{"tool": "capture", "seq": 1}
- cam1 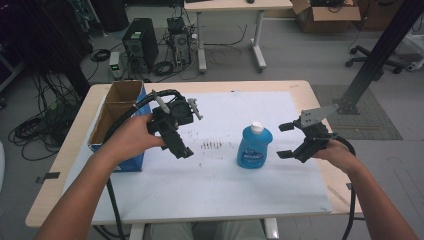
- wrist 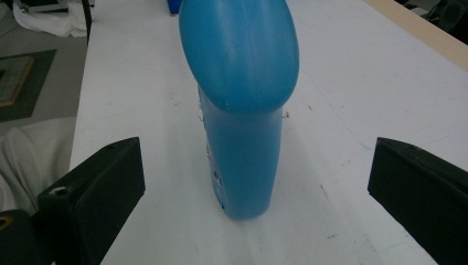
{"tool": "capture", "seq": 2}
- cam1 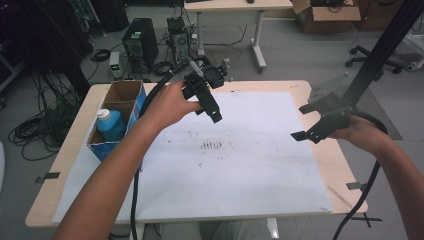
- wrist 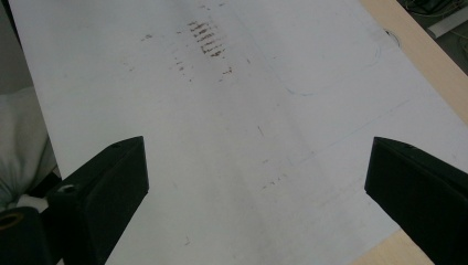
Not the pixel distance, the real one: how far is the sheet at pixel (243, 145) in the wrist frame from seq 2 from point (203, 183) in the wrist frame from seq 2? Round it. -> 3 inches
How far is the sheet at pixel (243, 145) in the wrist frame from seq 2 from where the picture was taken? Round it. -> 12 inches
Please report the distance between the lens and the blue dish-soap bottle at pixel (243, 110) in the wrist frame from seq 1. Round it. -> 4 inches
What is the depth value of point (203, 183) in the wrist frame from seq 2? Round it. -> 11 inches
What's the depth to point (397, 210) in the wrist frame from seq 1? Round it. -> 3 inches
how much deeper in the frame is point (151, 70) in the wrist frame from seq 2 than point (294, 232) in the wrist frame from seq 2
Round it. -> 2 inches
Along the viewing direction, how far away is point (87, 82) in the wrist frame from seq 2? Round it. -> 13 inches
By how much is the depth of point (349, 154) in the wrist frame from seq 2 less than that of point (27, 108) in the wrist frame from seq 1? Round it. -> 37 inches
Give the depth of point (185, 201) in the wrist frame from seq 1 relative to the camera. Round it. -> 9 inches
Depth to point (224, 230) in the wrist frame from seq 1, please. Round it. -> 8 inches
